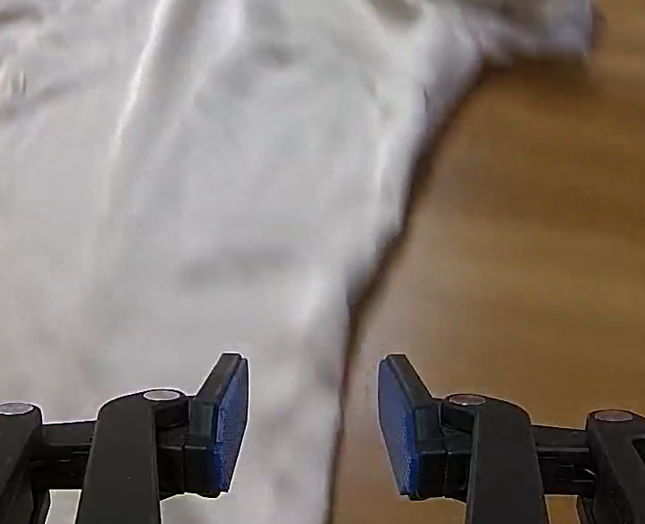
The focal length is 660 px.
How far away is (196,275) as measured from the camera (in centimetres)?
26.9

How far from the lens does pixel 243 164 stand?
0.969ft

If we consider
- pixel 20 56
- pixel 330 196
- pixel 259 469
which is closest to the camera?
pixel 259 469

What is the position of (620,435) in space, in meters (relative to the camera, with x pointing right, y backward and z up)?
(0.039, -0.079, -0.024)

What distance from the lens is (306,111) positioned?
308 millimetres

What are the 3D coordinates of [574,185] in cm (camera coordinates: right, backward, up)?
(10.9, -27.3, 3.2)

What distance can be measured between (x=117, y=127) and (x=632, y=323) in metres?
0.254

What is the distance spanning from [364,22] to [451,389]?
20.2cm

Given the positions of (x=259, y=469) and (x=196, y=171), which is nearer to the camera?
(x=259, y=469)

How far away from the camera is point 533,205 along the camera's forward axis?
0.272 m

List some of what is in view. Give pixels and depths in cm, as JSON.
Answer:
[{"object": "shirt", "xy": [108, 121], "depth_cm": 32.1}]

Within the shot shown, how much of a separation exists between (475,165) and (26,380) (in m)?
0.213

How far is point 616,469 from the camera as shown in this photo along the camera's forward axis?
0.234 feet

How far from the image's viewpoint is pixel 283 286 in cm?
26.2

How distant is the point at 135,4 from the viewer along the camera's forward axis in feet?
1.225

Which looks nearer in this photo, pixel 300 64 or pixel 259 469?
pixel 259 469

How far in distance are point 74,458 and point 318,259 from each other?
18.8cm

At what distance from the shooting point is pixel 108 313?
264 millimetres
